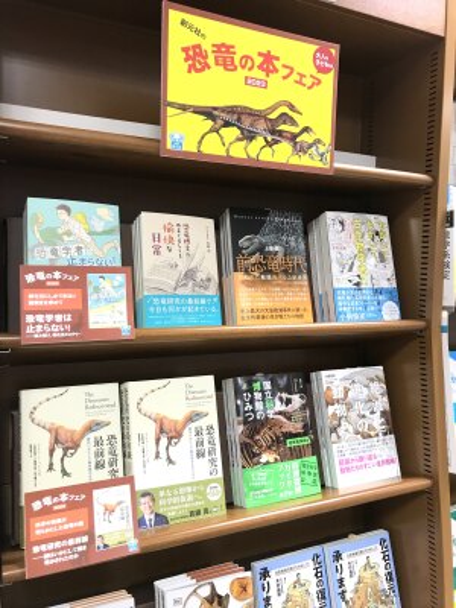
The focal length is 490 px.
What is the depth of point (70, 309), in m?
0.672
